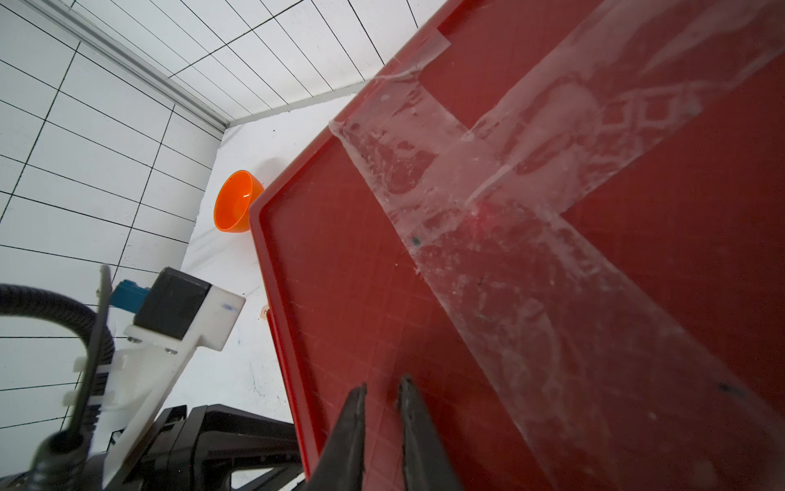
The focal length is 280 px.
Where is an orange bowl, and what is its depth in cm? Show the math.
Location: (241, 190)
Edge pixels: (226, 231), (248, 172)
Apparent size = √((248 - 226)² + (231 - 172)²) = 63 px
Physical size ≈ 11.1 cm
Depth = focal length · physical size / apparent size = 280 · 11.1 / 63 = 49.3 cm
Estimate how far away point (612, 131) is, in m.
0.091
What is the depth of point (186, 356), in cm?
13.9
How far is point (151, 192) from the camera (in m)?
0.626
